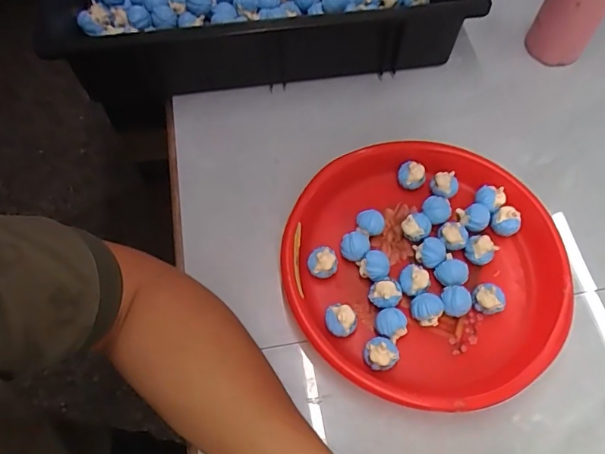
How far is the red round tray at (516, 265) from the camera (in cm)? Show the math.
Opposite edges: (279, 271), (571, 271)
Real span ≈ 27.1 cm
Span in pixels = 571 − 279 = 292 px
Focal length ≈ 480 px
Depth = focal length × real span / span in pixels = 480 × 27.1 / 292 = 44.5 cm
